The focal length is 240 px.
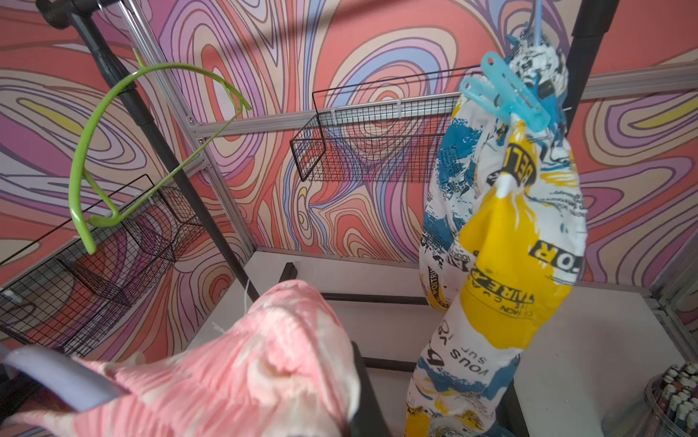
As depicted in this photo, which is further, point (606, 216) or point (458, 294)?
point (606, 216)

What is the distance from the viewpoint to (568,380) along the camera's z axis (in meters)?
0.477

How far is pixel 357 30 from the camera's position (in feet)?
1.627

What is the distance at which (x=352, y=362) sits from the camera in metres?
0.080

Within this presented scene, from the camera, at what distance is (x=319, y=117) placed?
593 mm

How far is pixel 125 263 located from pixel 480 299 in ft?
2.529

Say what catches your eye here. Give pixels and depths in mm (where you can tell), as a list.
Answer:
- pink waistband (245,371)
- empty green hanger (84,170)
- light blue clothespin (506,94): 145 mm

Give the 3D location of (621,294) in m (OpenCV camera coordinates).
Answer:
(0.672, 0.167, 0.578)

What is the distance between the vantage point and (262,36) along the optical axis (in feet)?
1.821

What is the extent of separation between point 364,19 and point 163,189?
0.633 m

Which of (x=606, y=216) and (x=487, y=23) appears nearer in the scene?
(x=487, y=23)

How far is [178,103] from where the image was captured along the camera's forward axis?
69.6 centimetres

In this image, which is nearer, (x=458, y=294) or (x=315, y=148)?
(x=458, y=294)

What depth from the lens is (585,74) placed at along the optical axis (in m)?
0.247

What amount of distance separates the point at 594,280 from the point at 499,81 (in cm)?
77.2

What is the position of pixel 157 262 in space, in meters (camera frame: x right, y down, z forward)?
(-0.499, 0.113, 0.679)

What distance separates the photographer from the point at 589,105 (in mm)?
442

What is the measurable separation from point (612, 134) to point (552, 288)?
1.749 feet
